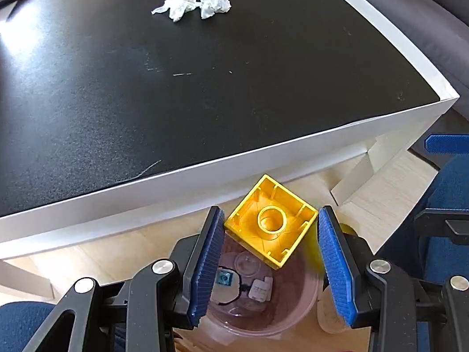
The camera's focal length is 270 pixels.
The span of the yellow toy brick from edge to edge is three centimetres.
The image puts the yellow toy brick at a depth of twelve centimetres.
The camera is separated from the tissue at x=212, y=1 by thirty centimetres.
